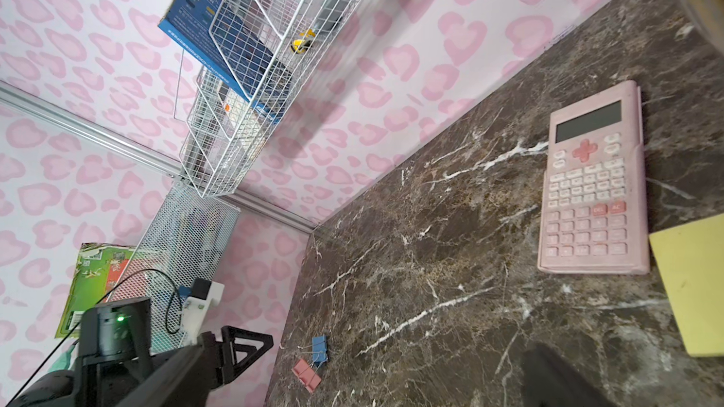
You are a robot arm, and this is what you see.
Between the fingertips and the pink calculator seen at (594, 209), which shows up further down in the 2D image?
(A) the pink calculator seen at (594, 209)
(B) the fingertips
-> B
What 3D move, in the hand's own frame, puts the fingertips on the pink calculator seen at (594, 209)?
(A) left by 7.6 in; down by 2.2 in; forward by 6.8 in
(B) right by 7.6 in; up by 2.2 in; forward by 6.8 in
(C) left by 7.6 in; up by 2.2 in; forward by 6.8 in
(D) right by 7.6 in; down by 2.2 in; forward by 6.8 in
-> D
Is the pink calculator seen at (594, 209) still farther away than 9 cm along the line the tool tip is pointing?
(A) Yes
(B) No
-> A
